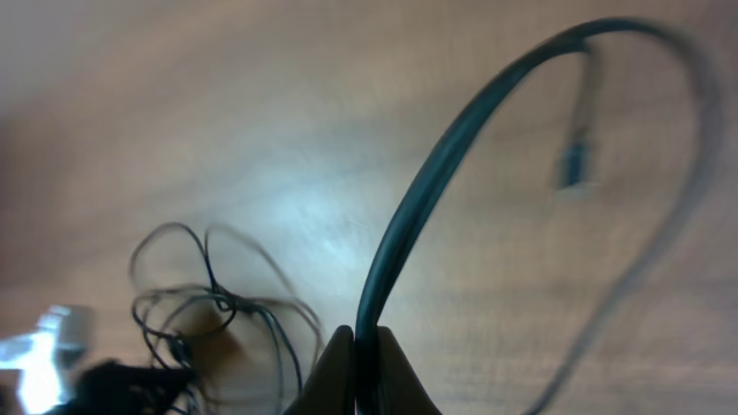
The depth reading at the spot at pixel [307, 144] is 0.312 m.
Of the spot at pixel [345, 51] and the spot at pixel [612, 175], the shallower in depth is the spot at pixel [612, 175].
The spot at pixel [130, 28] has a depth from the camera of 0.433 m.
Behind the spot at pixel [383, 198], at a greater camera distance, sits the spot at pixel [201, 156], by 0.090 m.
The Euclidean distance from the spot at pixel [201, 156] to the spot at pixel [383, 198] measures 0.202 m.
